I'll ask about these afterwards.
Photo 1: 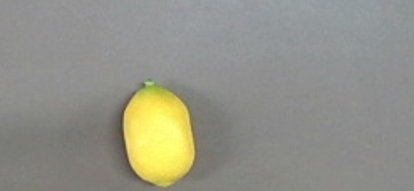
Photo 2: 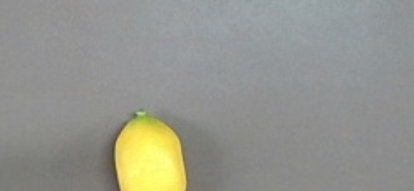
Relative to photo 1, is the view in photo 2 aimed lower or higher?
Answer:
Higher
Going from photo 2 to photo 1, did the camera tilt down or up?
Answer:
Down
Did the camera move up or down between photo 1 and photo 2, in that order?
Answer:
Up
